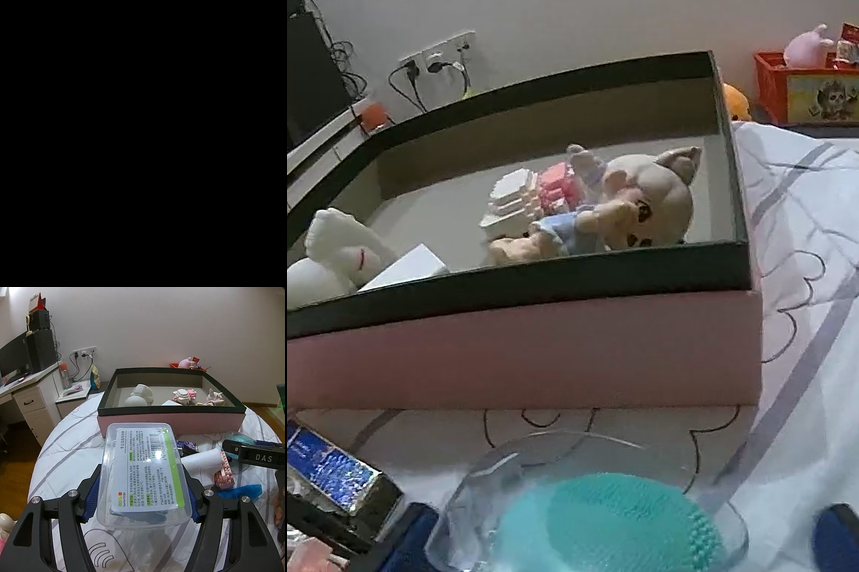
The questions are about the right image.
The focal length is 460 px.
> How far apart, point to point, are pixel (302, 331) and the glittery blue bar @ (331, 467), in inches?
I'd say 2.1 inches.
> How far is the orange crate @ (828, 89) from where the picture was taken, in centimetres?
It's roughly 91.4 centimetres from the lens.
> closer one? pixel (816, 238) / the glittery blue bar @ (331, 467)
Closer: the glittery blue bar @ (331, 467)
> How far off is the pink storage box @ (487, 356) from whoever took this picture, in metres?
Depth: 0.139 metres.
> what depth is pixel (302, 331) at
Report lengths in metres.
Somewhere near 0.154 metres.
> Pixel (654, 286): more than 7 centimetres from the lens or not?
yes
